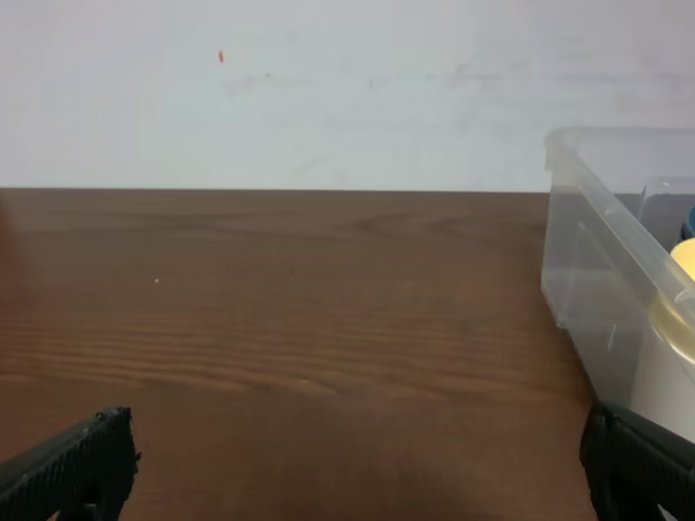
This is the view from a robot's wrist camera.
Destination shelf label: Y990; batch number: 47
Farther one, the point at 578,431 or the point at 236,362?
the point at 236,362
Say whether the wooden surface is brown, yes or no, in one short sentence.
Yes, the wooden surface is brown.
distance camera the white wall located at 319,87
54.5 cm
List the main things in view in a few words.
Wooden surface, white wall, clear plastic bin, yellow-topped item, black gripper fingers
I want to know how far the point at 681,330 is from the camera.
19.7 cm
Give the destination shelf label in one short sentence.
The destination shelf label is Y990.
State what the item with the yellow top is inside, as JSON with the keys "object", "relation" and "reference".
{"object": "item with yellow top", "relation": "in", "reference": "clear plastic bin"}
